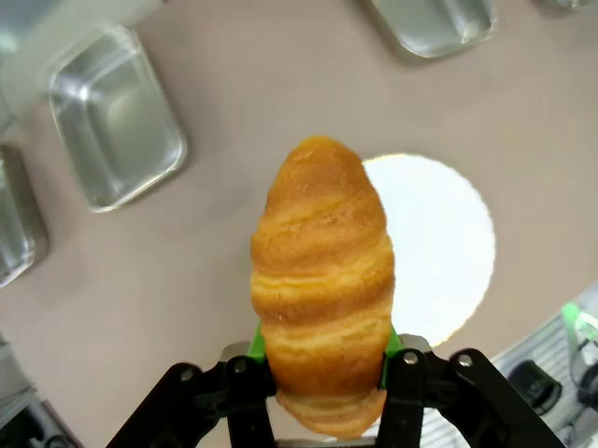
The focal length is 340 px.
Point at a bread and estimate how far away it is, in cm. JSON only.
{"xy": [322, 275], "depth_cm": 10.4}
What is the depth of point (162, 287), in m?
0.375
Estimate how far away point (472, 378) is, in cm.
8.7
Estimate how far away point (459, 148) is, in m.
0.351
